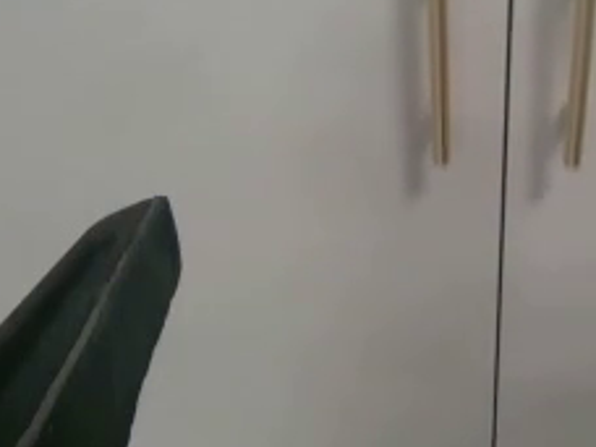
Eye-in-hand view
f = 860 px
The distance from the camera to the spot at [505, 291] is 617 millimetres.
The distance between the lens and the spot at [116, 163] is 600 millimetres.
The distance from the camera to the spot at [163, 64] is 547 millimetres.
Taking depth into account, the spot at [445, 338] and the spot at [409, 173] are 159 millimetres apart.
Looking through the camera, the spot at [286, 186] is about 589 millimetres away.
In this image, the depth of the spot at [333, 239] is roughly 612 millimetres.
The segment joining the spot at [333, 239] and the spot at [286, 186] has a length of 53 millimetres.
